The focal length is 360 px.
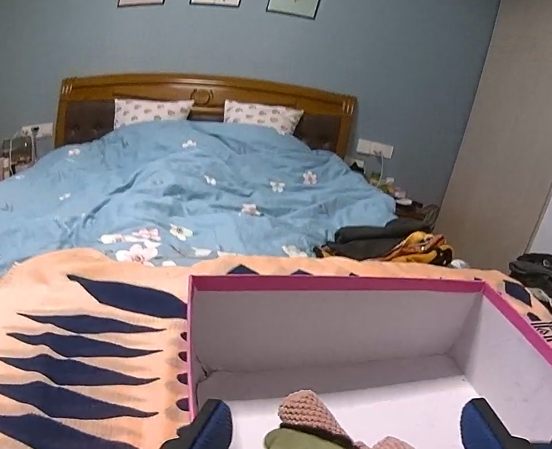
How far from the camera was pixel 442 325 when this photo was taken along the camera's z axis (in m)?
0.335

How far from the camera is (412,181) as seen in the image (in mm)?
2353

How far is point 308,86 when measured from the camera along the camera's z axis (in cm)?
205.1

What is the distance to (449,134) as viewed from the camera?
7.360 ft

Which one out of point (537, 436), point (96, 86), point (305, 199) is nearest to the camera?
point (537, 436)

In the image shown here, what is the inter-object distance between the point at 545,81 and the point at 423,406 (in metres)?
2.119

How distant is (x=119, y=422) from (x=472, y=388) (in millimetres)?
355

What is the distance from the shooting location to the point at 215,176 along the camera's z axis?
4.296ft

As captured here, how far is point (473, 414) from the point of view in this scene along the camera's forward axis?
0.260ft

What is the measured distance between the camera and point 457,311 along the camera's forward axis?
1.080ft

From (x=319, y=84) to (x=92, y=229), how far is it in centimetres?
166.1

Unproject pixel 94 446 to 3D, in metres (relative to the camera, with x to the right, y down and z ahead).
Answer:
(-0.155, 0.158, 0.215)

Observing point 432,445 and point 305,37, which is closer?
point 432,445

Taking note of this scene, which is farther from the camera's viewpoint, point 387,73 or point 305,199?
point 387,73

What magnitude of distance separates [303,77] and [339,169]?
72.1cm

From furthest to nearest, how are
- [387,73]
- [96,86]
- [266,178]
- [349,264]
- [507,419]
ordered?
[387,73]
[96,86]
[266,178]
[349,264]
[507,419]

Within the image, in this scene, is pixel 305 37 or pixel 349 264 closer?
pixel 349 264

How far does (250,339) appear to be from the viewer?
0.295 meters

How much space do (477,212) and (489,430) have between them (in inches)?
91.12

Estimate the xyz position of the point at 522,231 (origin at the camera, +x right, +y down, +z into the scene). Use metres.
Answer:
(1.356, -0.031, 1.650)

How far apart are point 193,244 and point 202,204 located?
0.285 meters

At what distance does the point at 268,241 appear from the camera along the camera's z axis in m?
0.807

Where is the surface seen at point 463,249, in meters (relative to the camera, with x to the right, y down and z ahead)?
(1.237, 0.124, 2.132)
